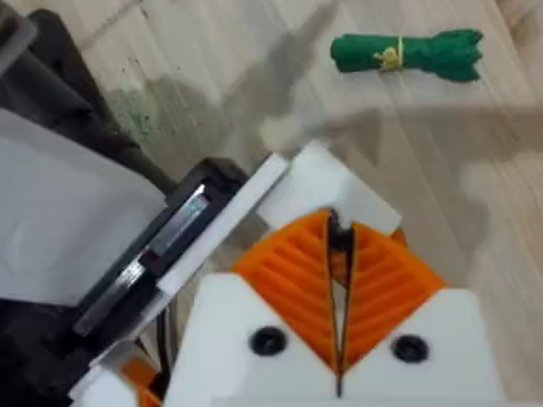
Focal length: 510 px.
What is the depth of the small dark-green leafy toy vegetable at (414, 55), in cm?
33.3
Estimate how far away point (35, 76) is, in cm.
21.6
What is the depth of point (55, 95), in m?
0.22
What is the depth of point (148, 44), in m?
0.39
